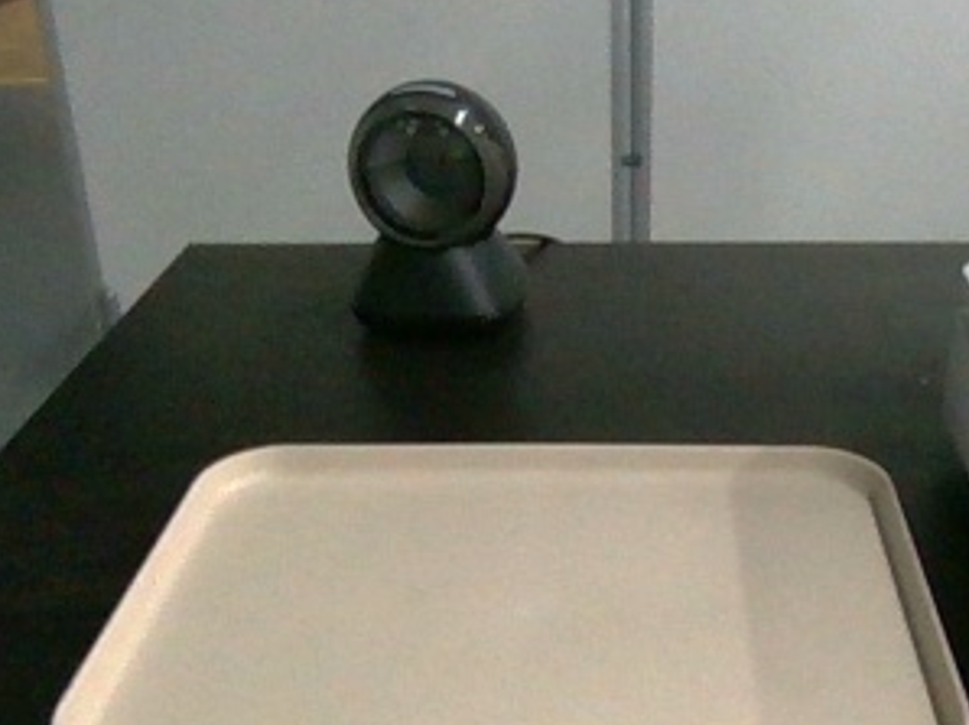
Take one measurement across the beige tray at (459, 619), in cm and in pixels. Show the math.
Real size ≈ 30.2 cm
Edge pixels: (112, 619), (934, 619)
Apparent size = 934 − 112 = 822 px
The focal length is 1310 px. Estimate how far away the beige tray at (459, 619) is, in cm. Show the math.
Depth = focal length × real size ÷ apparent size = 1310 × 30.2 ÷ 822 = 48.1 cm
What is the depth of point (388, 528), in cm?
55.5
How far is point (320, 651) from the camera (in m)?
0.481
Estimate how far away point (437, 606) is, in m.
0.506
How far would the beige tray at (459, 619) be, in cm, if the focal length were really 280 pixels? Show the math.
Depth = focal length × real size ÷ apparent size = 280 × 30.2 ÷ 822 = 10.3 cm
